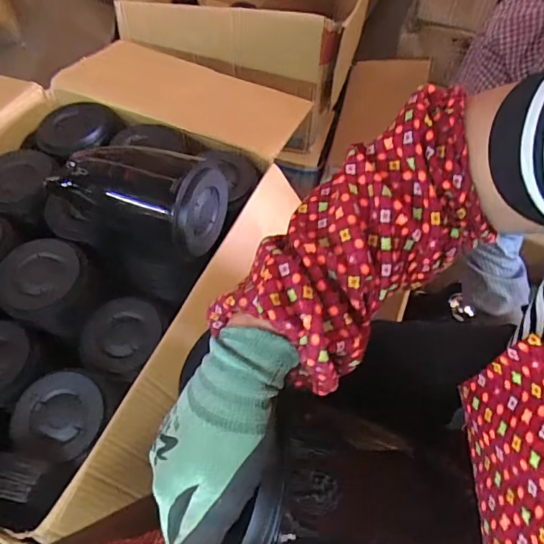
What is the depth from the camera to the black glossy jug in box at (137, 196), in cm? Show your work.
Edges: (47, 179), (227, 215)
True span parallel to the image plane ≈ 23.7 cm
Span in the image = √((227 − 47)² + (215 − 179)²) = 184 px
Focal length ≈ 480 px
Distance from the camera = focal length × true span / span in the image = 480 × 23.7 / 184 = 61.8 cm
